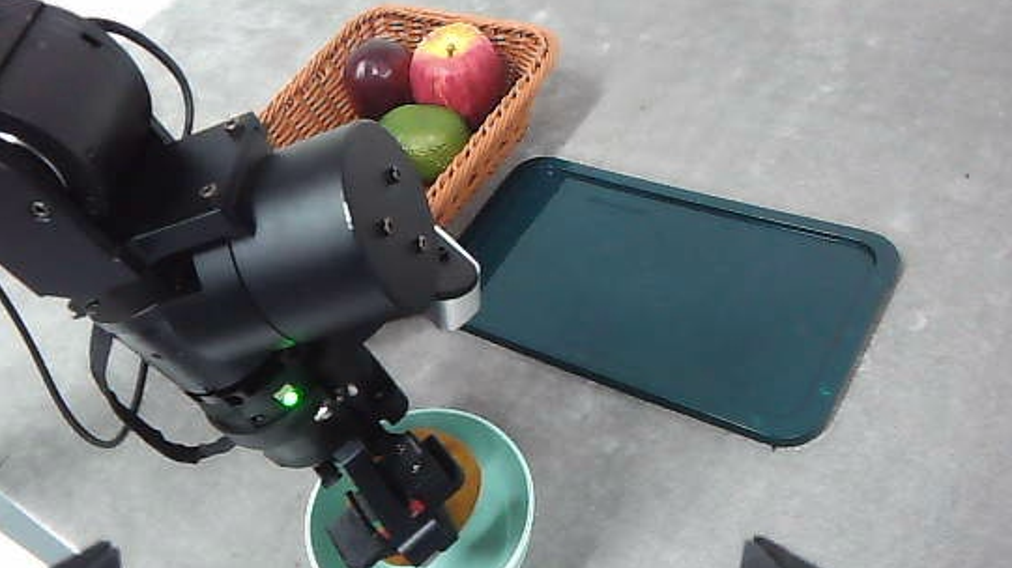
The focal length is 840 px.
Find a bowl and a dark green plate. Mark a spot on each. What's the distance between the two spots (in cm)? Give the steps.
Bowl: pixel (500, 553), depth ≈ 43.3 cm
Dark green plate: pixel (678, 301), depth ≈ 53.0 cm
Difference in the image plane ≈ 18.2 cm
Depth difference = 53.0 - 43.3 = 9.7 cm
Distance = √(difference in the image plane² + depth difference²) = √(18.2² + 9.7²) = 20.6 cm
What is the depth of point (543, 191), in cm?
61.6
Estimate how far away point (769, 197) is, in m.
0.568
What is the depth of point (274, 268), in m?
0.262
